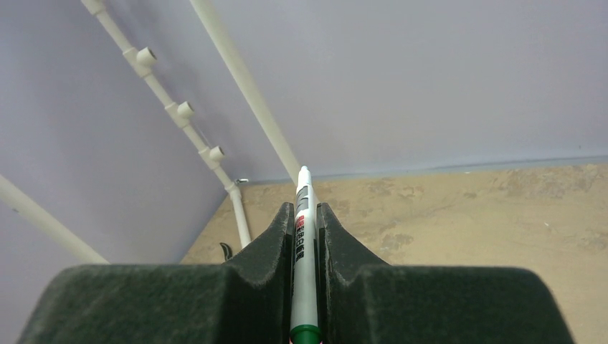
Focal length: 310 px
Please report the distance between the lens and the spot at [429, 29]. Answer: 55.0 cm
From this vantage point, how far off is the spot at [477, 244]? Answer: 53.9 cm
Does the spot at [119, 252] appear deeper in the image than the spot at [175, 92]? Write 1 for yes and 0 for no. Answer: 0
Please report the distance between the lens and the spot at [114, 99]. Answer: 74.0 cm
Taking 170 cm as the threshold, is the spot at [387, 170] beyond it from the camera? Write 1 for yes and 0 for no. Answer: 0
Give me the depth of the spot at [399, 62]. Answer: 60.7 cm
